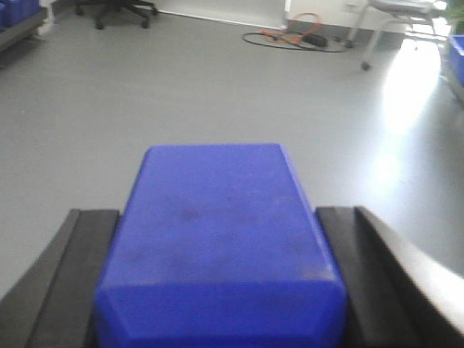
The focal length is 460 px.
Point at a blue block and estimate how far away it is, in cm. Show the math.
Location: (220, 264)
Opposite edges: (111, 248), (329, 248)
Apparent span = 329 - 111 = 218 px
Real span: about 4.2 cm
Distance from the camera = focal length * real span / apparent span = 460 * 4.2 / 218 = 8.9 cm
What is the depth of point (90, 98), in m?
2.315
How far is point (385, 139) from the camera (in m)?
2.161
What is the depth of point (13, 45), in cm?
286.0
